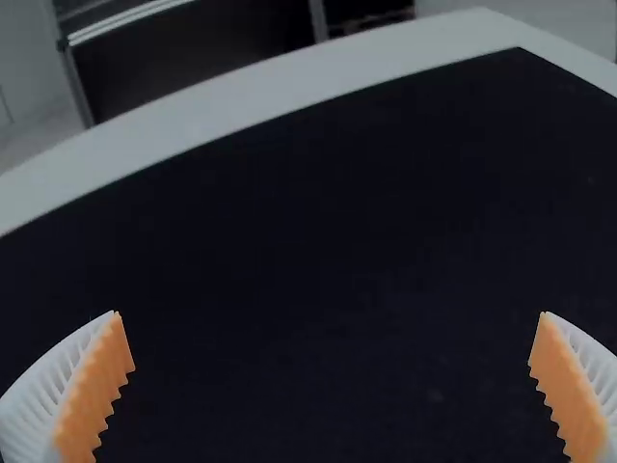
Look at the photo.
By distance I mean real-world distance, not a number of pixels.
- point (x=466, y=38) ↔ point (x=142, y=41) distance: 90 cm.
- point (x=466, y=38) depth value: 100 cm.
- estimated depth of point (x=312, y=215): 58 cm.
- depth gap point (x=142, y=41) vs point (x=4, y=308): 81 cm.
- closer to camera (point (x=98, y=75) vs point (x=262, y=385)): Point (x=262, y=385).
